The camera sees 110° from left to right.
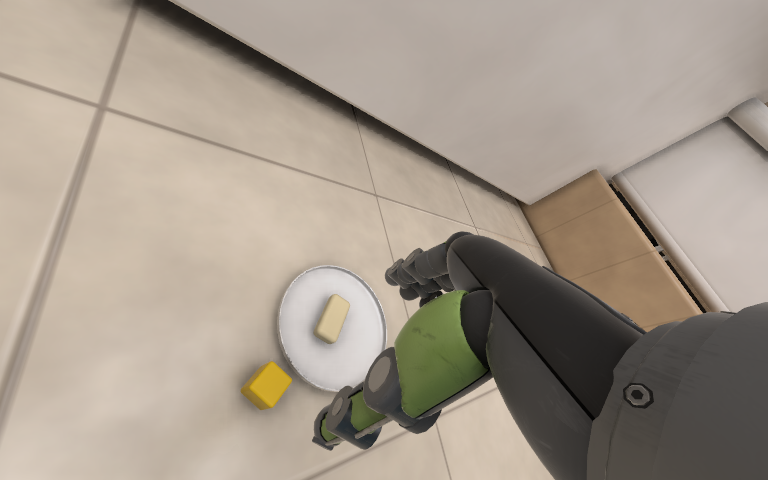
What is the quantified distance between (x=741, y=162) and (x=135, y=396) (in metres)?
1.623

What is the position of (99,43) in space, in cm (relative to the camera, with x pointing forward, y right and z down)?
(33.3, -34.8, -24.1)

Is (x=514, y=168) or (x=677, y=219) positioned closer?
(x=514, y=168)

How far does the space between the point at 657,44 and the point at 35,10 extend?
3.588 feet

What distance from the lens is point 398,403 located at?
0.303 feet

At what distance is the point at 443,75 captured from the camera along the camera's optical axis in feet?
1.900

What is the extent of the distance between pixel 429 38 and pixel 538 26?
0.223m

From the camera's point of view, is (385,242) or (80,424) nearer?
(80,424)

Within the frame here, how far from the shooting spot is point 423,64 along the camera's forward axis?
0.548 metres

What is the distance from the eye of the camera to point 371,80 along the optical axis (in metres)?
0.553

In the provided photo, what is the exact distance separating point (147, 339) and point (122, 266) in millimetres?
71

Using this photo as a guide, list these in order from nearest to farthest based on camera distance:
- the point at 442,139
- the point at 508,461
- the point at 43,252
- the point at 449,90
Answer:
the point at 43,252 < the point at 508,461 < the point at 449,90 < the point at 442,139

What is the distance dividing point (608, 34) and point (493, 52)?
26.2 centimetres

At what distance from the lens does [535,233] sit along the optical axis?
3.995 ft

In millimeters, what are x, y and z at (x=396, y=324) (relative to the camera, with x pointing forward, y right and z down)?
(431, 20, 134)

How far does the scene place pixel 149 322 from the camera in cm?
24.1

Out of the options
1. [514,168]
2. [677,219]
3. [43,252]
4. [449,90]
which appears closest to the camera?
[43,252]

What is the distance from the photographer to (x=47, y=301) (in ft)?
0.685

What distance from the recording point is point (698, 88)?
80.1 cm

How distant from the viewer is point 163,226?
0.284 meters

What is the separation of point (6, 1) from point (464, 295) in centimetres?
54.4

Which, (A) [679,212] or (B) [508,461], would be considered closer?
(B) [508,461]

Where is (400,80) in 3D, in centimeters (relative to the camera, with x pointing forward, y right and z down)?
(56.7, 3.4, -33.2)
